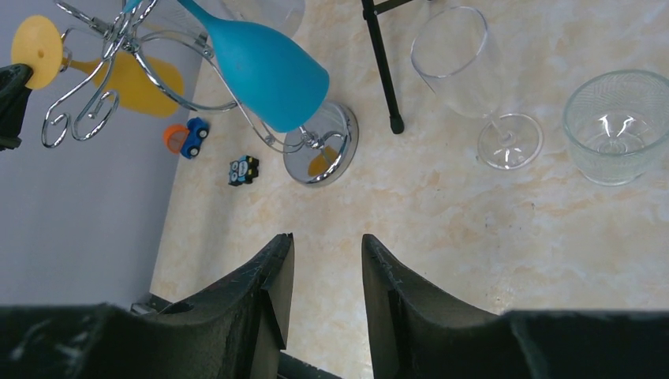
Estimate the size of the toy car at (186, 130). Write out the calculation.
Physical size ≈ 9.1 cm
Edge pixels: (176, 153), (193, 118)
Apparent size = √((193 - 176)² + (153 - 118)²) = 39 px
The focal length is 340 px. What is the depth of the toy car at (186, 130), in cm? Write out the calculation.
Depth = focal length × physical size / apparent size = 340 × 9.1 / 39 = 79.3 cm
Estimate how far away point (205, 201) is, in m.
0.748
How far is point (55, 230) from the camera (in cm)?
71.6
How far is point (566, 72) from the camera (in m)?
0.374
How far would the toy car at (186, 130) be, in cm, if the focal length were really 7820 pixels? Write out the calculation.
Depth = focal length × physical size / apparent size = 7820 × 9.1 / 39 = 1824.7 cm
